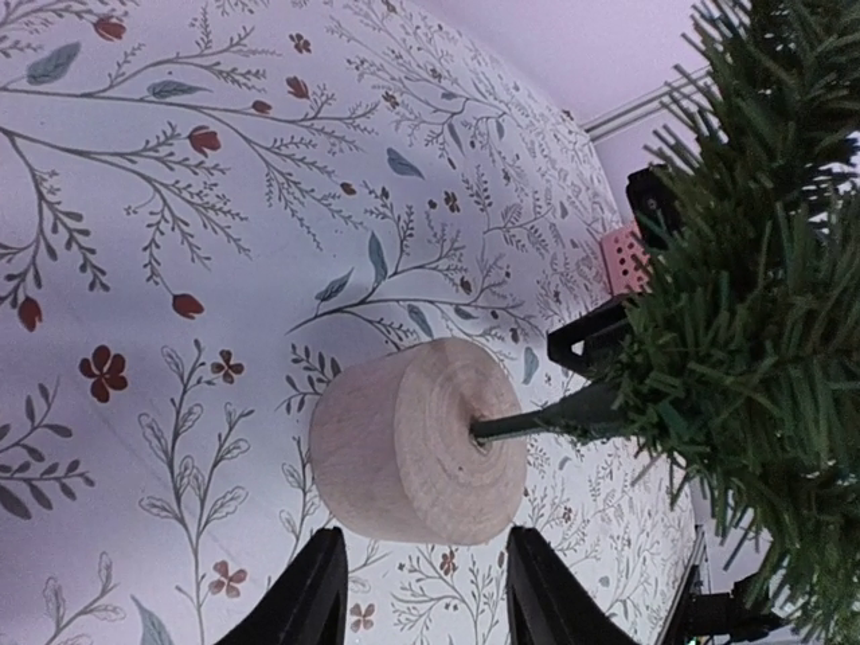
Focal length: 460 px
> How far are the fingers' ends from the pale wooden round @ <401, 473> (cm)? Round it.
5 cm
